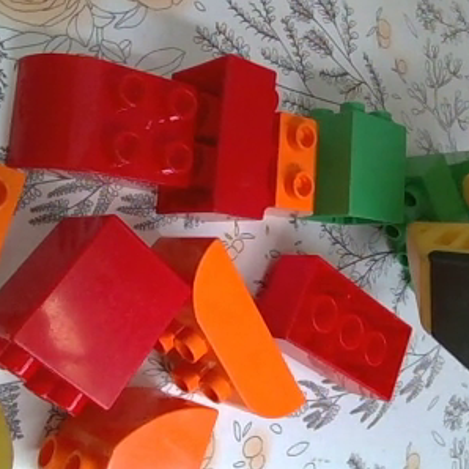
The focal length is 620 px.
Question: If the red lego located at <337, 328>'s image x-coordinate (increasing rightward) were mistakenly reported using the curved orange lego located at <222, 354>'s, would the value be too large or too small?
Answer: too small

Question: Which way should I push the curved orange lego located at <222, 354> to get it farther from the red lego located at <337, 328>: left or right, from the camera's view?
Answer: left

